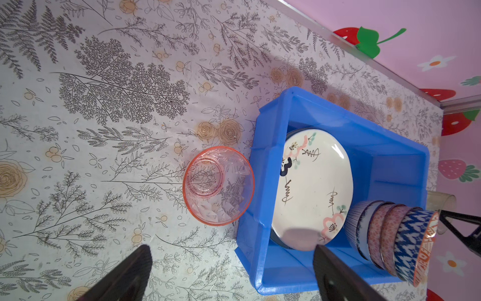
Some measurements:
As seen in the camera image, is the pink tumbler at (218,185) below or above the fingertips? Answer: above
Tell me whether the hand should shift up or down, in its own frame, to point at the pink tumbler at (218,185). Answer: down
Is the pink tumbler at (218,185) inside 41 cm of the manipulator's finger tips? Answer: yes
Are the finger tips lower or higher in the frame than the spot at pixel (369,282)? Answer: higher
